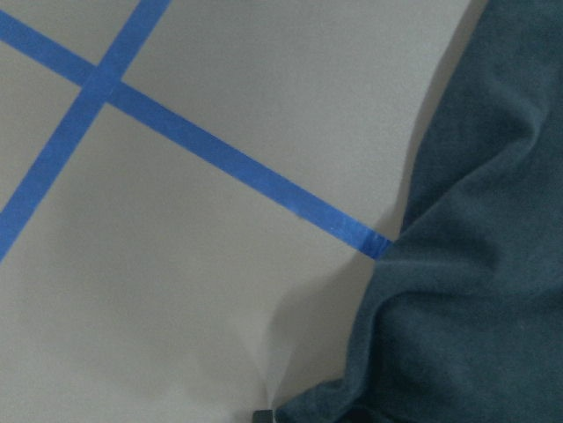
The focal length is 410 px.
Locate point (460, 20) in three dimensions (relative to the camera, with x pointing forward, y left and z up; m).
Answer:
(0.173, -0.076, 0.082)

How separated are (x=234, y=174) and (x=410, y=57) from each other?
0.088 meters

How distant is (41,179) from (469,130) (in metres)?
0.168

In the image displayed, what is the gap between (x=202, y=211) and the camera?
16.0 centimetres

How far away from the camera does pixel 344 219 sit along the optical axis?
165 mm

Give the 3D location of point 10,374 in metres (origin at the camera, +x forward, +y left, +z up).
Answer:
(0.151, 0.100, -0.059)

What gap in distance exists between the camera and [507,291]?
155mm

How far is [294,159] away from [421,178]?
52 mm

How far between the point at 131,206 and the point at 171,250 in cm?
2.3

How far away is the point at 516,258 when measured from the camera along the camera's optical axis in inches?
6.03

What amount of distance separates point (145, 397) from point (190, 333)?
2.9 centimetres

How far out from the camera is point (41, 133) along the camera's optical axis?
0.155 m

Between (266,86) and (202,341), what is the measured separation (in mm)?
103

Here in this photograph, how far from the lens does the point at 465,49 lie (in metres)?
0.171

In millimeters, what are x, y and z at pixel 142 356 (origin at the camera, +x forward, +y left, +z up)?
(155, 53, -54)

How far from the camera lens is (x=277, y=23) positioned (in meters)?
0.166

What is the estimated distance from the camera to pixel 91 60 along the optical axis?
0.520 feet

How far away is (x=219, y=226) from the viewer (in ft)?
0.525
